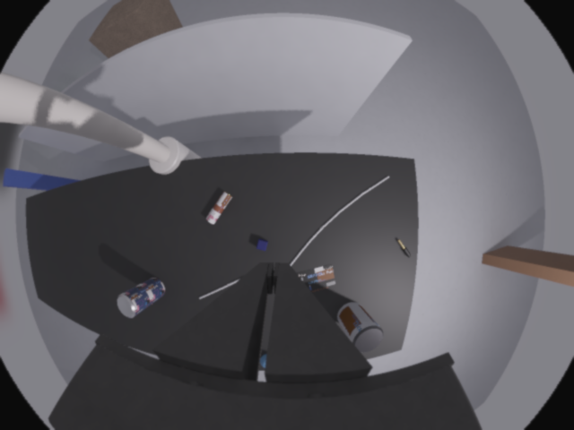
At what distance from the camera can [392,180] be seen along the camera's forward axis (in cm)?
42.4

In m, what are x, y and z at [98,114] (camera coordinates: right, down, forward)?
(-0.250, -0.133, 0.153)

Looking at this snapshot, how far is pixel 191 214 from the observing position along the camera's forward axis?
0.409m

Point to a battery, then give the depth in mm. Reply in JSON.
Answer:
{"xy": [219, 207], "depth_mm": 391}

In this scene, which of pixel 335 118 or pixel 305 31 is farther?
pixel 335 118

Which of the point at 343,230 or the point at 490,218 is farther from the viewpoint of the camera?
the point at 490,218

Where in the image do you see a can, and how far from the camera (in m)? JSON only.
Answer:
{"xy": [360, 327], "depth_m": 0.315}

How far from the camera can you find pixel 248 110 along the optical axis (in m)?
0.775

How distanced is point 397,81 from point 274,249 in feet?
5.184

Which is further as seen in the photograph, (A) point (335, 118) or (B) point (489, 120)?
(B) point (489, 120)

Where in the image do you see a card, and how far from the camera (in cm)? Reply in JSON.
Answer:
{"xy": [318, 278], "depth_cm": 41.9}

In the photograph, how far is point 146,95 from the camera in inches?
20.09

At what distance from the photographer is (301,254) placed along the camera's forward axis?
418 mm

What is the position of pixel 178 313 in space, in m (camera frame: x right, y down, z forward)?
(-0.273, 0.248, 0.409)

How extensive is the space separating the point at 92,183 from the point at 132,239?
25.1 cm

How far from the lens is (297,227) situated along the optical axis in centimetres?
41.7

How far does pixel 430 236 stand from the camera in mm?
1139

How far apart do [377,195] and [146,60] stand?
733mm

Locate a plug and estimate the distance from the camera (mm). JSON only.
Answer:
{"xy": [404, 249], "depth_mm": 417}

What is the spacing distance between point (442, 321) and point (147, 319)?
197.4 centimetres

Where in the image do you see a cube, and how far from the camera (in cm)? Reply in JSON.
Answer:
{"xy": [262, 245], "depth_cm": 39.6}

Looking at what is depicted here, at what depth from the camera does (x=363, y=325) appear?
1.032 feet
